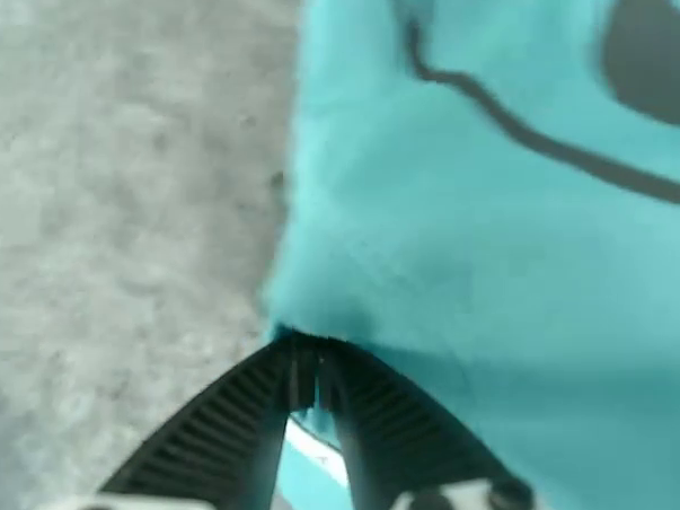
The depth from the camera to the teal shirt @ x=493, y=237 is 0.12 m.
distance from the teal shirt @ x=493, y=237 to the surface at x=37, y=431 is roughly 0.14 m
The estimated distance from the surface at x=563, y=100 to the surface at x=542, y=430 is 0.08 m.
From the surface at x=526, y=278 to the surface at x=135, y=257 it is 0.10 m.
